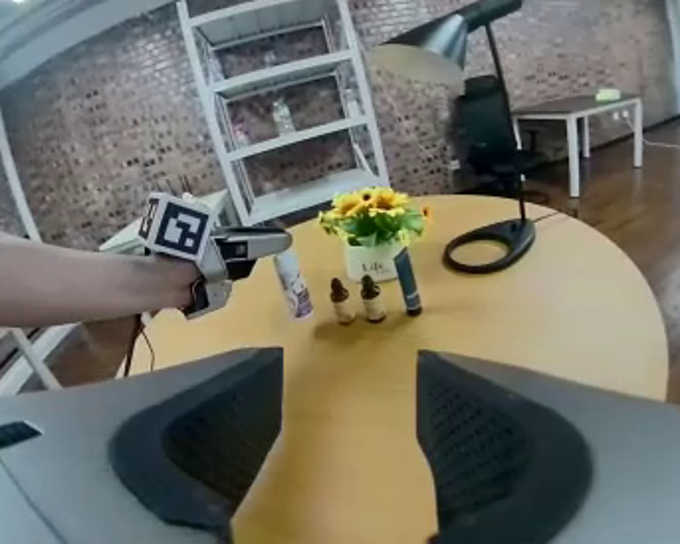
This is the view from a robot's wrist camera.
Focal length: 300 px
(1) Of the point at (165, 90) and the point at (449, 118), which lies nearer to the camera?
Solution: Closer: the point at (165, 90)
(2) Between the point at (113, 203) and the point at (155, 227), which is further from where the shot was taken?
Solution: The farther one is the point at (113, 203).
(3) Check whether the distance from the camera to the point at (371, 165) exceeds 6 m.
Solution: No
